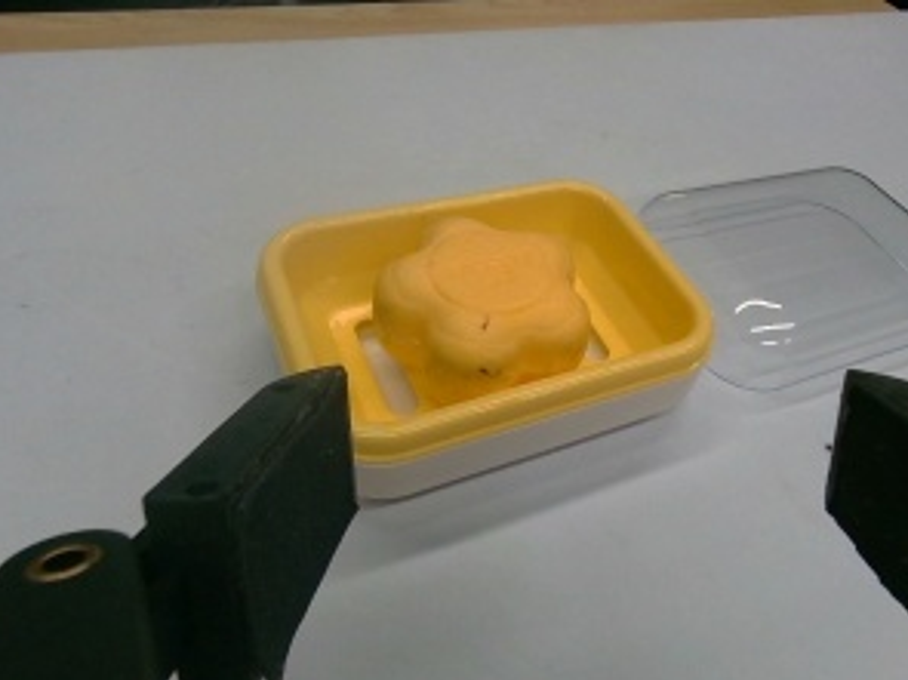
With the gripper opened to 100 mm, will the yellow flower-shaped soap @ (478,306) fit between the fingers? Yes
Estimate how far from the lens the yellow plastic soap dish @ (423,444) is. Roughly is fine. The camera is 172 mm from the yellow plastic soap dish @ (423,444).
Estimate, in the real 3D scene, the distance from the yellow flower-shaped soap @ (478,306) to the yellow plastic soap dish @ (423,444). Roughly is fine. It's about 42 mm.
